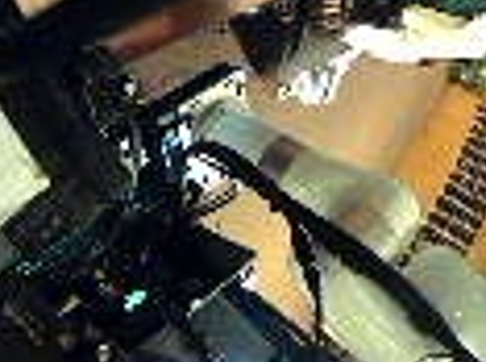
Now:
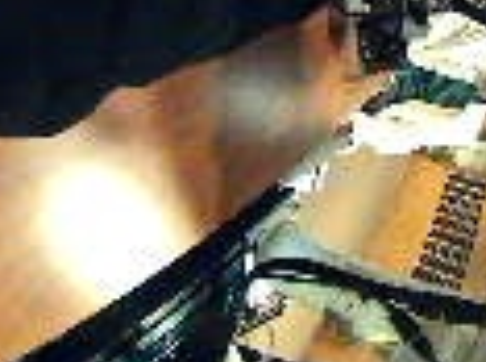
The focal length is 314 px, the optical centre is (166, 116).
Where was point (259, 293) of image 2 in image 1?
[196, 171]
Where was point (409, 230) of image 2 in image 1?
[435, 159]
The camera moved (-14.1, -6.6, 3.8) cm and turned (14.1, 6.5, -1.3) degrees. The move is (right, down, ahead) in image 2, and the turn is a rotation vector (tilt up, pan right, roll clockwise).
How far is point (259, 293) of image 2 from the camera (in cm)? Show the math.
Match in image 1: (196, 171)
Lens distortion: too large to triangulate
Depth by eye ≈ 43.8 cm
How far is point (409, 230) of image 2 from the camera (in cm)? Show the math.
Match in image 1: (435, 159)
Lens distortion: too large to triangulate
Depth by eye ≈ 403.9 cm
